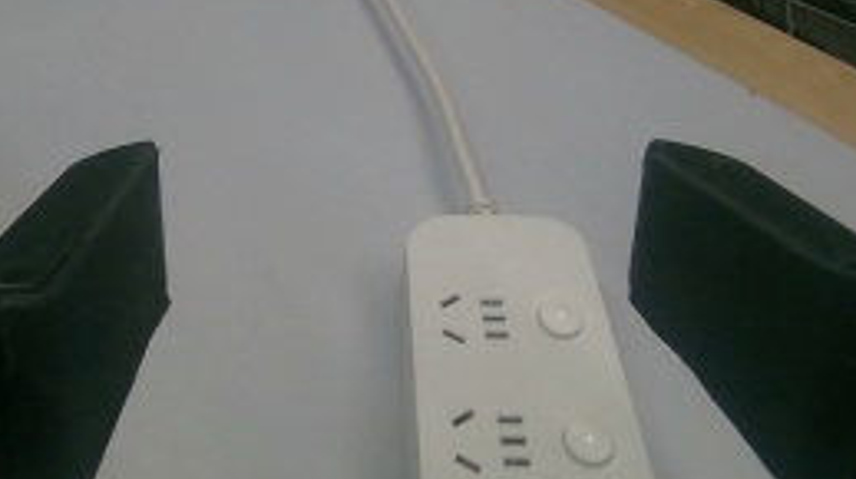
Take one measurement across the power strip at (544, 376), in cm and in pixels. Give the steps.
Actual span ~ 6.5 cm
Edges: (415, 378), (624, 375)
Span in the image = sqrt((624 - 415)**2 + (378 - 375)**2) = 209 px
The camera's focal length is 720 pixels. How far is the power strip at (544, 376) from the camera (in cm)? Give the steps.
Distance = focal length * actual span / span in the image = 720 * 6.5 / 209 = 22.4 cm
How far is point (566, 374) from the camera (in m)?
0.22
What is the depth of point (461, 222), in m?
0.27
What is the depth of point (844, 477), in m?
0.07
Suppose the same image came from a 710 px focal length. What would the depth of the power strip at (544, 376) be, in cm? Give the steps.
Distance = focal length * actual span / span in the image = 710 * 6.5 / 209 = 22.1 cm
